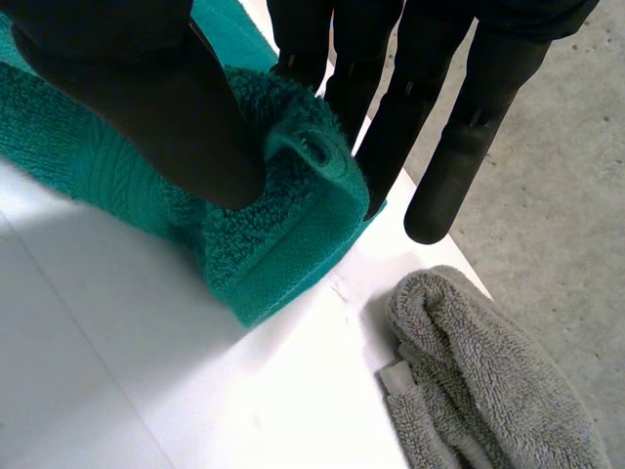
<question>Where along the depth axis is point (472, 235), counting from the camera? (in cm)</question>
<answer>59.6 centimeters</answer>
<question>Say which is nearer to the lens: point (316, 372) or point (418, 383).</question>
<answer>point (316, 372)</answer>
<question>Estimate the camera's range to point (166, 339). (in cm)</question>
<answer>15.5 centimeters</answer>
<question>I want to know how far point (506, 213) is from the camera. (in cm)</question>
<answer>56.6 centimeters</answer>
